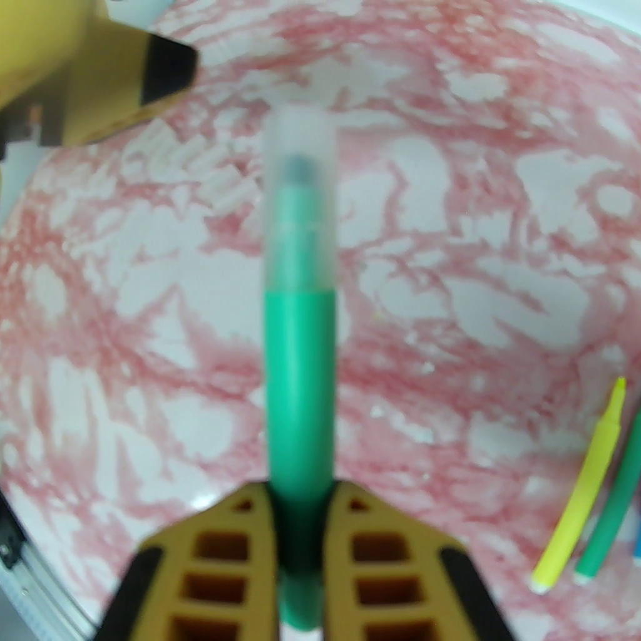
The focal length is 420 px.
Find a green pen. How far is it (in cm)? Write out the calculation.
Pixel: (300, 136)
Endpoints: (265, 368), (335, 367)
Span in pixels = sqrt((335 - 265)^2 + (368 - 367)^2) = 70 px
Actual span: about 1.3 cm
Distance from the camera = focal length * actual span / span in pixels = 420 * 1.3 / 70 = 7.8 cm
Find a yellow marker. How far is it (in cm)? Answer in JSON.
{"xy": [562, 544], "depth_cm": 15.1}
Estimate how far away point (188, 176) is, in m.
0.331
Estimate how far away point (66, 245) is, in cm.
36.9
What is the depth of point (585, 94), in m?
0.232
